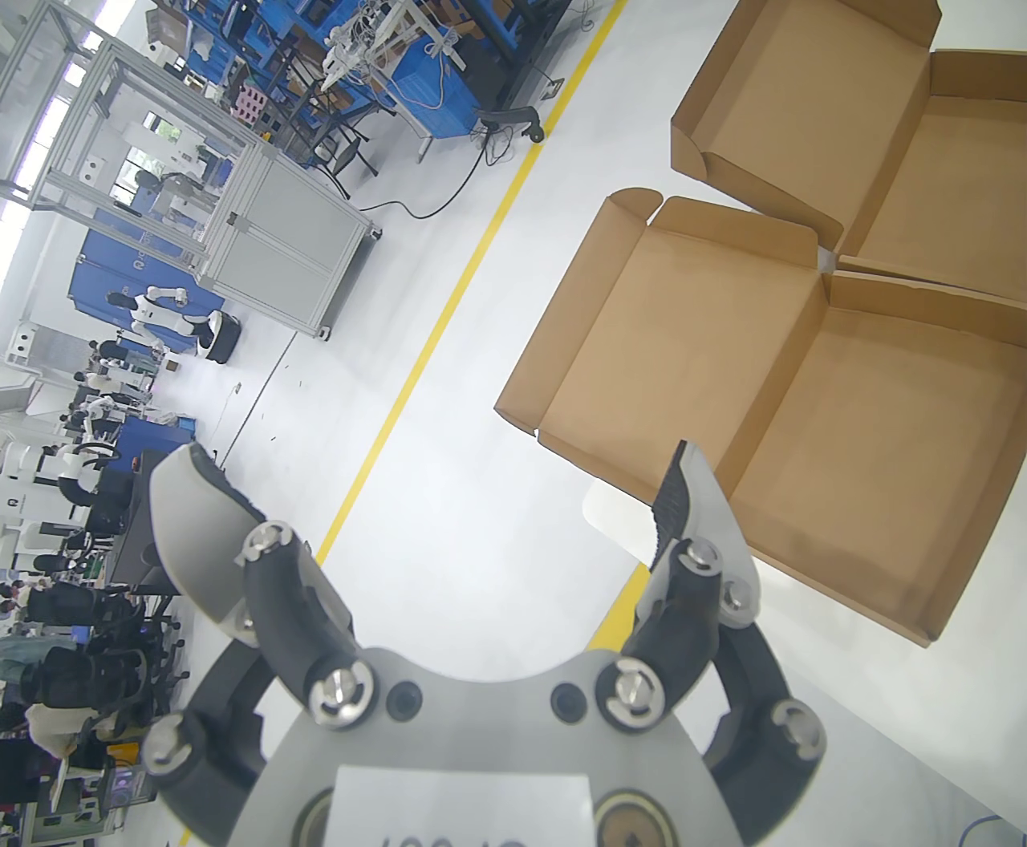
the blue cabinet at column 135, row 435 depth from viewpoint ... 121.9 inches
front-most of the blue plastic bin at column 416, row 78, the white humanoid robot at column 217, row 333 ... the blue plastic bin
